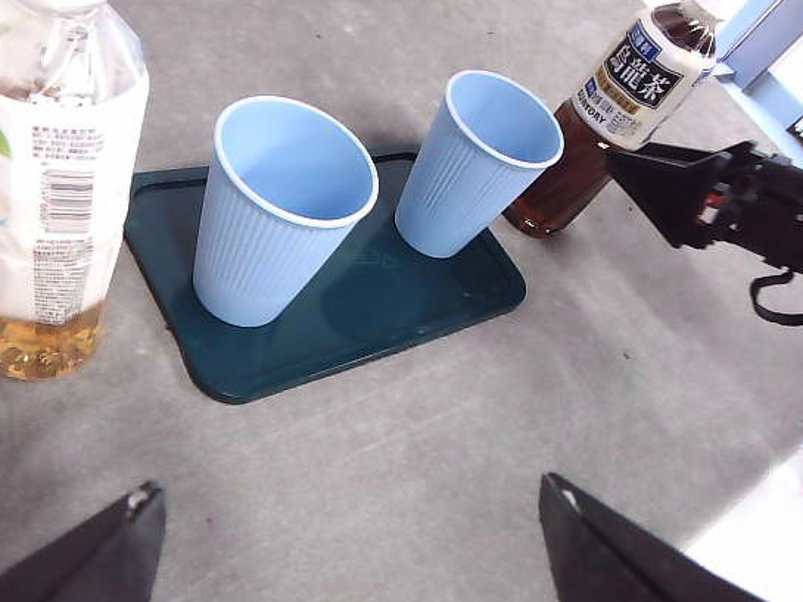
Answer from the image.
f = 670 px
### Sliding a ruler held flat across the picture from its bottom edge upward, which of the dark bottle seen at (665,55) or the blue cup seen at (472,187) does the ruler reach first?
the blue cup

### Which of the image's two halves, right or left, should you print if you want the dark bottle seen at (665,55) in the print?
right

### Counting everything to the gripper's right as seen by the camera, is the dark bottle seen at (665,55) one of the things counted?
yes

